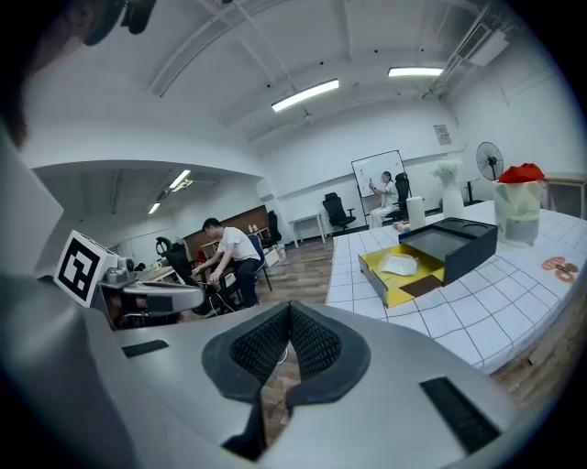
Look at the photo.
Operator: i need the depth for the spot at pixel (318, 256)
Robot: Approx. 2.68m.
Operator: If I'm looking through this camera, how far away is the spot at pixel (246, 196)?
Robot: Approx. 4.10m.
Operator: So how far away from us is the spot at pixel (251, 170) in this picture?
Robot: Approx. 3.27m.
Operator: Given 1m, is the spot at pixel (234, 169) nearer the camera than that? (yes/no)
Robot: No.
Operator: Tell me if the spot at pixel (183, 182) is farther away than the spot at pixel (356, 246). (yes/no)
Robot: Yes.
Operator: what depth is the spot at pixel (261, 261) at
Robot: Approx. 1.86m.
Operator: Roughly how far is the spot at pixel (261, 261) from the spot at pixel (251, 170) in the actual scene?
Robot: Approx. 2.49m.
